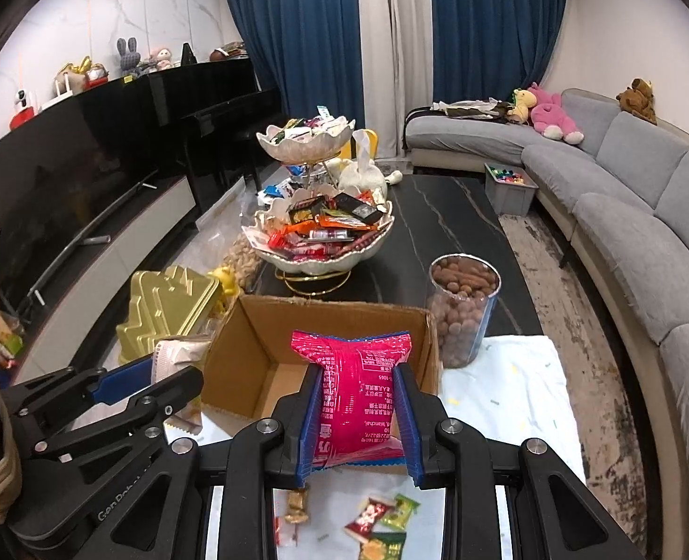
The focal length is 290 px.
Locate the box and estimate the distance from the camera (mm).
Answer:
[242,354], 348 mm

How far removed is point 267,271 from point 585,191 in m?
1.247

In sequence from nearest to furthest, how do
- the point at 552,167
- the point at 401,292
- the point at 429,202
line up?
the point at 401,292
the point at 429,202
the point at 552,167

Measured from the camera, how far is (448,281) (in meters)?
0.382

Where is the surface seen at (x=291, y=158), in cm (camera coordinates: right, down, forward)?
(-10.1, -22.8, 50.5)

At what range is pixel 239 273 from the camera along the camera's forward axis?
23.07 inches

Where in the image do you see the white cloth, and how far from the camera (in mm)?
[518,392], 343 mm

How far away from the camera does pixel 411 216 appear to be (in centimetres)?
74.1

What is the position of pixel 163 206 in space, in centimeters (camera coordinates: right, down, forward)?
(-97.9, -40.6, 131.0)

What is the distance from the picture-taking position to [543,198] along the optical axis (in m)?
1.251

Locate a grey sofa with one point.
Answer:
(637, 214)

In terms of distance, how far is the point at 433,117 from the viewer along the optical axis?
1.650 meters

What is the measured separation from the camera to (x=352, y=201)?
0.572m

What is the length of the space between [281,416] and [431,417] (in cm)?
4.6

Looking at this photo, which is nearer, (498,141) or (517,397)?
(517,397)

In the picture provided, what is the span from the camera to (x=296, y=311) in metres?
0.335

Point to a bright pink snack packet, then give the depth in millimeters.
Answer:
[356,392], 111 millimeters

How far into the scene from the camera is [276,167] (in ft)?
7.802

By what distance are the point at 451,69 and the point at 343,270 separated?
236.7cm

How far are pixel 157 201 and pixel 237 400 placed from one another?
138.5 cm
